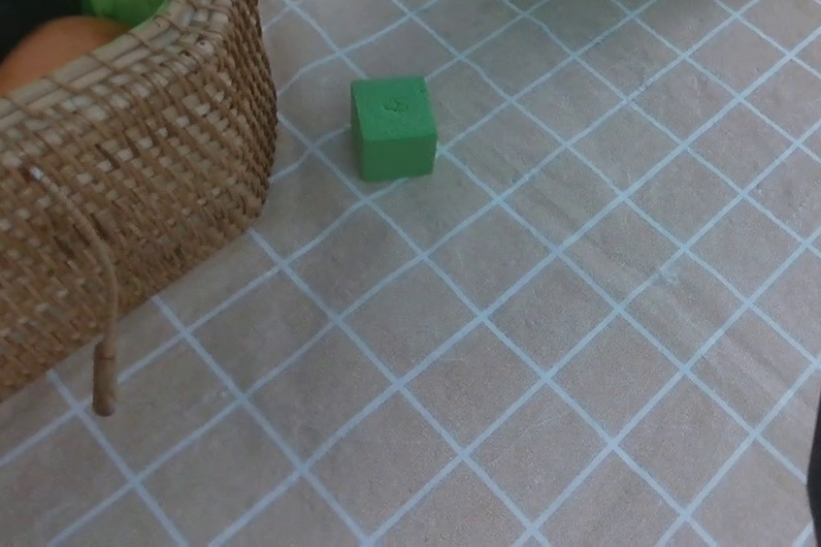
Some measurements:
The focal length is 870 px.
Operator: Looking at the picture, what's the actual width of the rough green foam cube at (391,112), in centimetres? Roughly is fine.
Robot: 4 cm or so.
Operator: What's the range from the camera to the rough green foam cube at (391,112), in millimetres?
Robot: Roughly 401 mm from the viewpoint.
